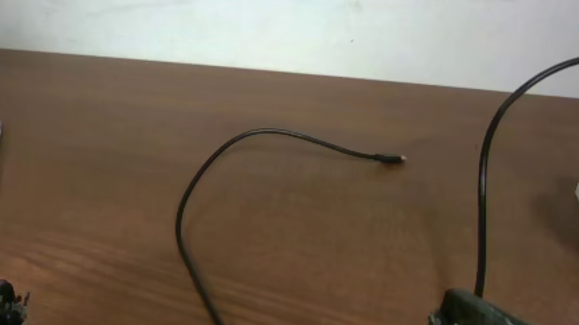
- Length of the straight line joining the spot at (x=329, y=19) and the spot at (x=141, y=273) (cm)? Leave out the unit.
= 41.7
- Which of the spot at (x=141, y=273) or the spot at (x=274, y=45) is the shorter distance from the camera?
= spot at (x=141, y=273)
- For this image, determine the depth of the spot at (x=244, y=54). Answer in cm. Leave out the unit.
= 63.6
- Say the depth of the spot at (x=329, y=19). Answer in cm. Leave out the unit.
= 58.5
